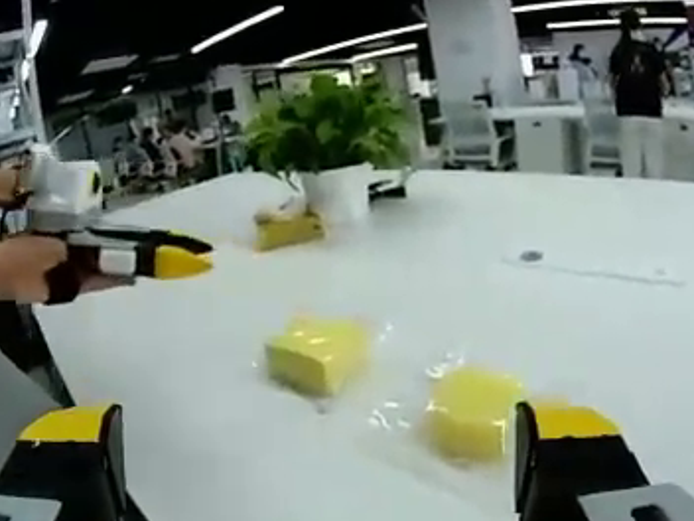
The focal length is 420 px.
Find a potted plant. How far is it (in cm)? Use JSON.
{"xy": [330, 133], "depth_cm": 78.0}
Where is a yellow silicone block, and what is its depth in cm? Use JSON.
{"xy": [318, 356], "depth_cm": 38.2}
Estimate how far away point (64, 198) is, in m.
0.326
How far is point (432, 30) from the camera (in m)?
4.916
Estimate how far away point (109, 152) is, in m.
5.228
